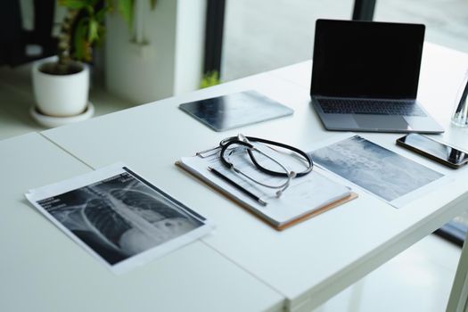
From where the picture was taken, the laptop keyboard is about 2.38 m away.
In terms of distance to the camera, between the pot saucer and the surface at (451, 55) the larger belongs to the pot saucer.
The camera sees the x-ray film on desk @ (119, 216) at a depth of 1.90 m.
